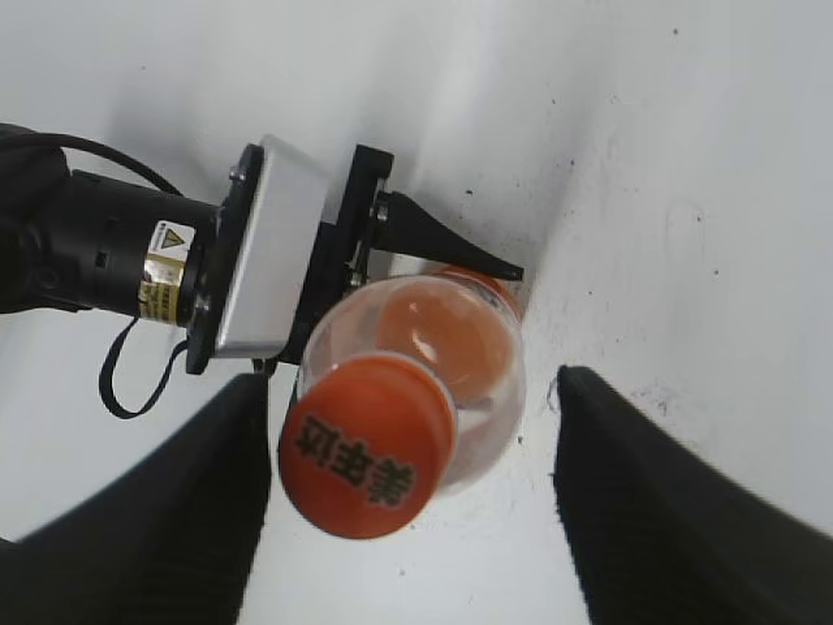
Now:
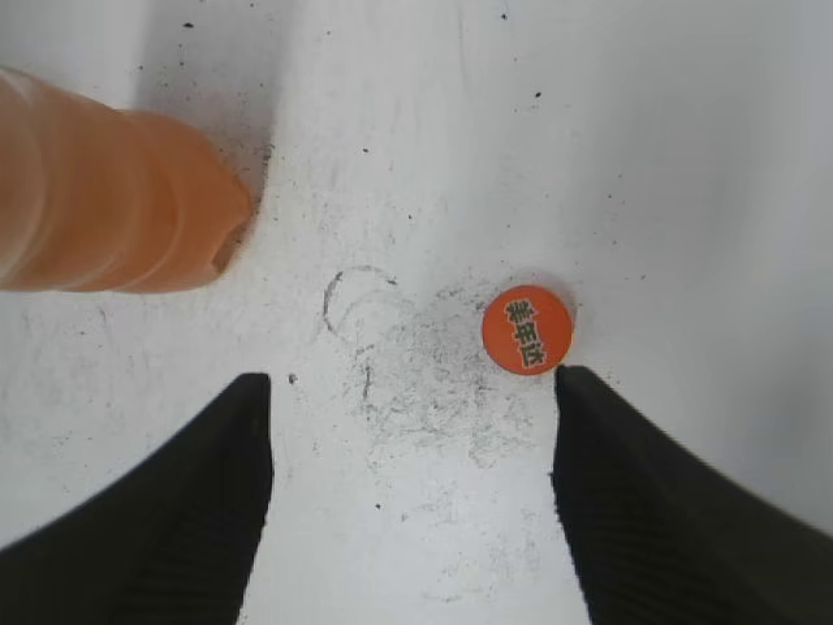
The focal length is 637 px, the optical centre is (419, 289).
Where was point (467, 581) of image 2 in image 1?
hidden
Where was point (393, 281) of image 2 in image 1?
hidden
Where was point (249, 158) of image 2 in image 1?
[503, 287]
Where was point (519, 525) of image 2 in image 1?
hidden
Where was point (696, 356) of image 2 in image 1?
[802, 449]
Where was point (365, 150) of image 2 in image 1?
[589, 292]
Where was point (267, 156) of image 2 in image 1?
[518, 288]
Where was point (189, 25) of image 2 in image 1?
[468, 191]
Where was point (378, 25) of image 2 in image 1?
[608, 211]
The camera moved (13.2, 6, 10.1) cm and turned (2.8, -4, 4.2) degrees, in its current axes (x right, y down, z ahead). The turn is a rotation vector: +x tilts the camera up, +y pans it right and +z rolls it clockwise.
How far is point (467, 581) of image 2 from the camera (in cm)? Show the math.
Same point in image 1: hidden, so can't triangulate
Depth by eye ≈ 22.5 cm
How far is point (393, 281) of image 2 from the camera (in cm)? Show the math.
Same point in image 1: hidden, so can't triangulate
Depth by eye ≈ 22.7 cm
